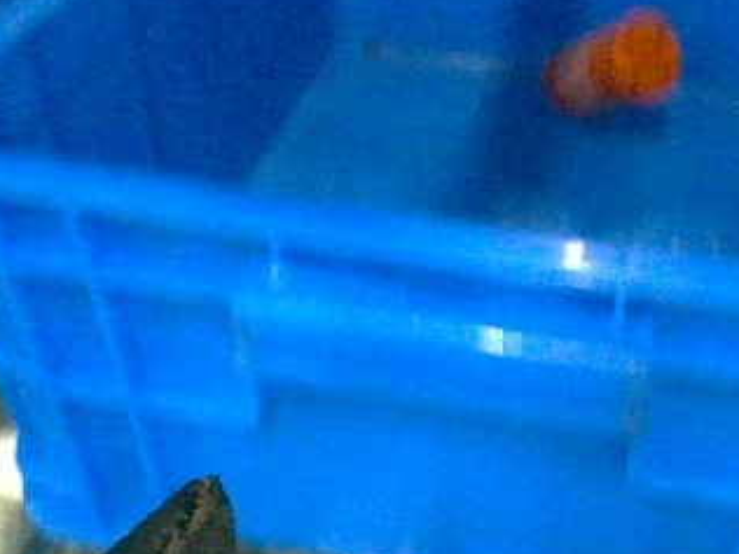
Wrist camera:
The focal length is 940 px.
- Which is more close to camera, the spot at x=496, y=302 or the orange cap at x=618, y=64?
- The spot at x=496, y=302.
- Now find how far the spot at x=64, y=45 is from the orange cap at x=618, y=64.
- About 317 millimeters.
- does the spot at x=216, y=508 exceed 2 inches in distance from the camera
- Yes.
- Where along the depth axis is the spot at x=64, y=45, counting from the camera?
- About 331 millimeters.
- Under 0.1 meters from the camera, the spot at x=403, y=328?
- No.
